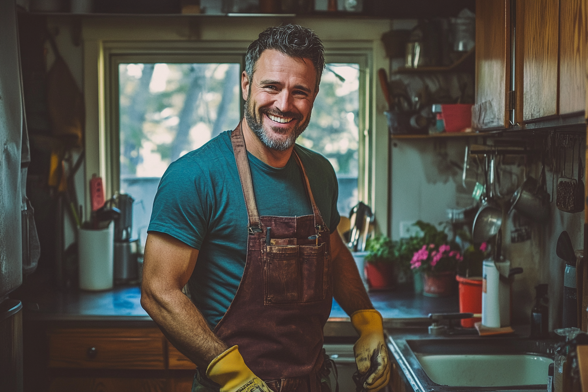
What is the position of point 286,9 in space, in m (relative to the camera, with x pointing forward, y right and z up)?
(2.62, -0.04, 0.89)

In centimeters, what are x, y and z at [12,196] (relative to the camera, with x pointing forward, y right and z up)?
(157, -81, 0)

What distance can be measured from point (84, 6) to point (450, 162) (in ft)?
6.29

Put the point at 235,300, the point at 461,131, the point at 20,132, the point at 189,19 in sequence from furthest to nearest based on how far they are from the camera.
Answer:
1. the point at 189,19
2. the point at 461,131
3. the point at 20,132
4. the point at 235,300

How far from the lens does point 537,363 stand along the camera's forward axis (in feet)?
6.04

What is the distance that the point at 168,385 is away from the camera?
2176 millimetres

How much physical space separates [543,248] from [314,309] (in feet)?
3.47

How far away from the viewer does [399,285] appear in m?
2.76

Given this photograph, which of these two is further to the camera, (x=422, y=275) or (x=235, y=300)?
(x=422, y=275)

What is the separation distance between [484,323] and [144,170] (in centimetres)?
182

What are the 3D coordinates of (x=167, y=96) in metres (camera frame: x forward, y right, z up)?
(2.85, -0.66, 0.52)

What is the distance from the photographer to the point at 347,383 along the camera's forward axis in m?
2.16

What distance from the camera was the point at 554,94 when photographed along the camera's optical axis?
1.19 metres

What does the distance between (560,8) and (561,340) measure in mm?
1211

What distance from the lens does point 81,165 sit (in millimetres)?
2803

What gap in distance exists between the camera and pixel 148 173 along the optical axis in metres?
2.88

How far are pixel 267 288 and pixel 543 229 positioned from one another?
46.8 inches

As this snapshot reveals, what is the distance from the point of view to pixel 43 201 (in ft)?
8.95

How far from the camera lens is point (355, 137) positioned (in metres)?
2.89

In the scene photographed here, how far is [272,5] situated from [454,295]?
5.29ft

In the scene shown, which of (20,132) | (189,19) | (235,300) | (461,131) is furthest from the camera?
(189,19)

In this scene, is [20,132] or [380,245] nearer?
[20,132]

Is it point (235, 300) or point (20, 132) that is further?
point (20, 132)
